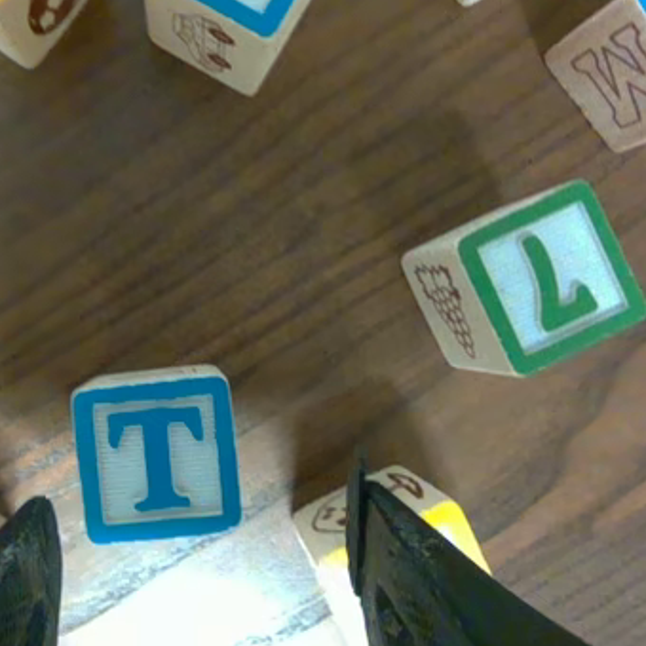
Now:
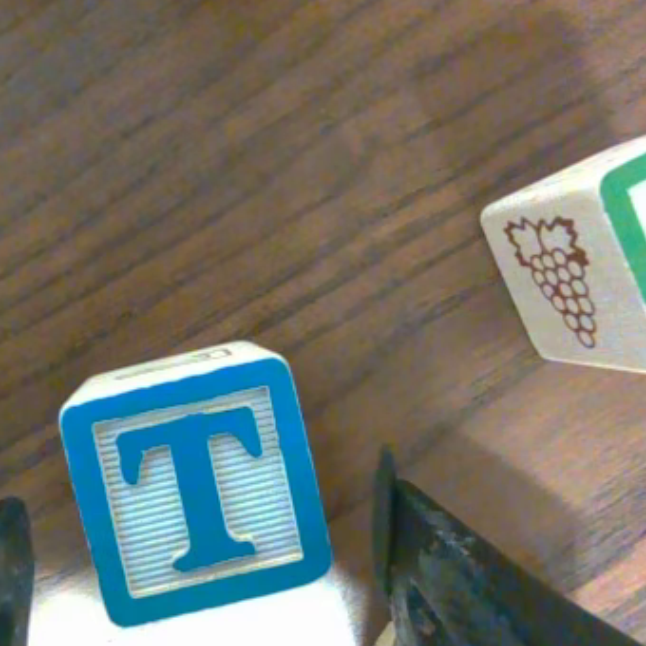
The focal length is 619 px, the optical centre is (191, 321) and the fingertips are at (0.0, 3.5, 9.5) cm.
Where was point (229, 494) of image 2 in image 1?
[178, 465]
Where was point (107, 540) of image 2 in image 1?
[93, 485]
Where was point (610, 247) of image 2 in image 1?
[469, 288]
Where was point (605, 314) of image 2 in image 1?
[475, 333]
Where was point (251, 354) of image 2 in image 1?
[207, 372]
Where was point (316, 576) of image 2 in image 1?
[228, 527]
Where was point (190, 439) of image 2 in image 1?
[156, 424]
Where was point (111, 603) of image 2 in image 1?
[90, 527]
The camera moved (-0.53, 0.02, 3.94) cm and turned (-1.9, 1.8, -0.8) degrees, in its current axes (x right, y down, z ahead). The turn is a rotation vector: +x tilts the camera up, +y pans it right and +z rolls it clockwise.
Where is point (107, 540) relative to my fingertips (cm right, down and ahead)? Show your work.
Match in image 1: (93, 485)
Lens distortion: small
Without the rotation = (93, 485) rotated by (1.9, -1.8, 0.8) degrees = (72, 463)
Parallax in y = 463 − 540 = -77 px
Pixels from centre = 463 − 321 = 142 px
Depth = (focal length × move down − pixels from centre × move ahead) / parallax = (619 × 0.02 − 142 × 3.94) / (-77) = (12.38 − 559.48) / (-77) = -547.1 / (-77) = 7.1 cm
Right of the camera = (x − centre x) × depth / focal length = (107 − 191) × 7.1 / 619 = -1.0 cm
Down from the camera = (y − centre y) × depth / focal length = (540 − 321) × 7.1 / 619 = 2.5 cm
Offset = (right, down, depth) − fingertips = (-1.0, 2.5, 7.1) − (0.0, 3.5, 9.5) = (-1.0, -1.0, -2.4) cm
Between the fingers? no
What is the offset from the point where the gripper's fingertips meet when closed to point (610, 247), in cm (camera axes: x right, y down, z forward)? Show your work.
Match in image 1: (469, 288)
Lens distortion: small
Without the rotation = (469, 288) rotated by (1.9, -1.8, 0.8) degrees = (447, 272)
Parallax in x = 447 − 610 = -163 px
Pixels from centre = 447 − 191 = 256 px
Depth = (focal length × move right − pixels from centre × move ahead) / parallax = (619 × (-0.53) − 256 × 3.94) / (-163) = (-328.07 − 1008.64) / (-163) = -1336.71 / (-163) = 8.2 cm
Right of the camera = (x − centre x) × depth / focal length = (610 − 191) × 8.2 / 619 = 5.6 cm
Down from the camera = (y − centre y) × depth / focal length = (247 − 321) × 8.2 / 619 = -1.0 cm
Offset = (right, down, depth) − fingertips = (5.6, -1.0, 8.2) − (0.0, 3.5, 9.5) = (5.6, -4.5, -1.3) cm
Between the fingers? no
